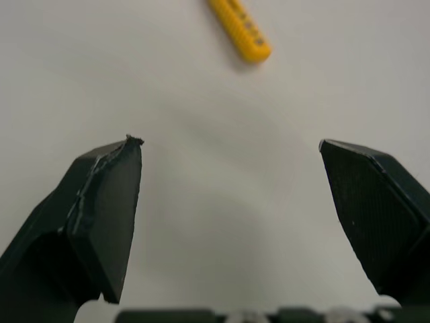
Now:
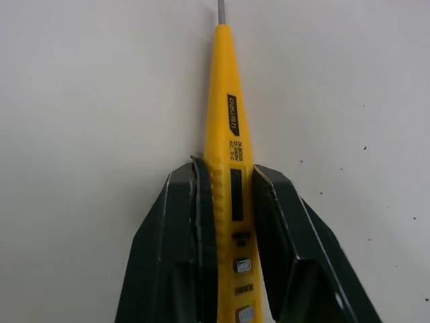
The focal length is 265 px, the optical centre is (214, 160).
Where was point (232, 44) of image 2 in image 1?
out of view
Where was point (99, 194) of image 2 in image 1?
[192, 58]
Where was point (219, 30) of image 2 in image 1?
out of view
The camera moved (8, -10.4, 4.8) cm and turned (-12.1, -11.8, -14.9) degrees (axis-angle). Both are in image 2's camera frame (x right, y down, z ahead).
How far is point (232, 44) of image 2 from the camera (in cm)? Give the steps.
Match in image 1: out of view, so can't triangulate
Estimated depth: about 11.1 cm
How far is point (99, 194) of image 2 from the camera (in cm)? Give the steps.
Match in image 1: (192, 58)
Lens distortion: small
Corrected for the turn = (192, 58) rotated by (12.1, 11.8, 14.9) degrees = (286, -10)
Parallax in y = -10 - 194 = -204 px
Pixels from centre = -10 - 160 = -170 px
Depth = (focal length * move down - pixels from centre * move ahead) / parallax = (265 * (-10.4) - (-170) * 4.8) / (-204) = (-2756 - (-816)) / (-204) = -1940 / (-204) = 9.5 cm
